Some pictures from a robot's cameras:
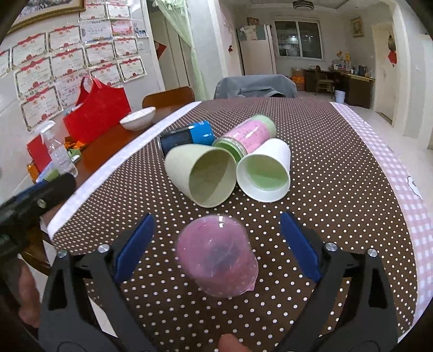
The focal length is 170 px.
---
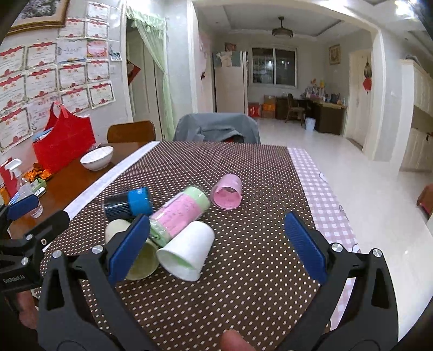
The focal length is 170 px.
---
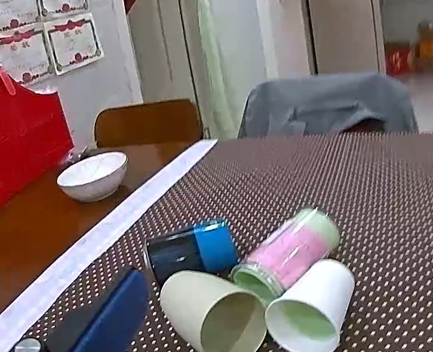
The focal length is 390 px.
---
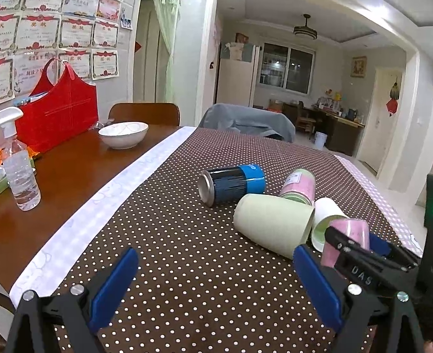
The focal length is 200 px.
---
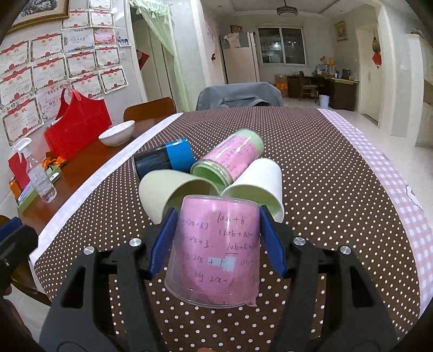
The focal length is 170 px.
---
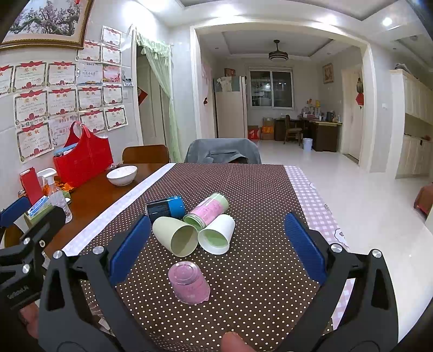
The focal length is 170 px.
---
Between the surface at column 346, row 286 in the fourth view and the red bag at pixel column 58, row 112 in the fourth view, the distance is 90.0 centimetres.
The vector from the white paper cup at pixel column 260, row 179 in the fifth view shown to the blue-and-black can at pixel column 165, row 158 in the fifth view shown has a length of 17.5 centimetres.
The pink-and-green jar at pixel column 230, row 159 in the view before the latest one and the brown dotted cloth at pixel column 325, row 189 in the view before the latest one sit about 16.0 centimetres from each other.
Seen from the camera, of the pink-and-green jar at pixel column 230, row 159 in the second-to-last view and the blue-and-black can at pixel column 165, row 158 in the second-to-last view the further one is the blue-and-black can.
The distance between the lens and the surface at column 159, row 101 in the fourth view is 228.5 centimetres.
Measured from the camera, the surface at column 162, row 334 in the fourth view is 14.7 centimetres away.
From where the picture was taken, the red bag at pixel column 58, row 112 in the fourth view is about 56.8 centimetres away.
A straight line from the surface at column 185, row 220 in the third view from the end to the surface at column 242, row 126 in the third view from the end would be 81.3 centimetres long.
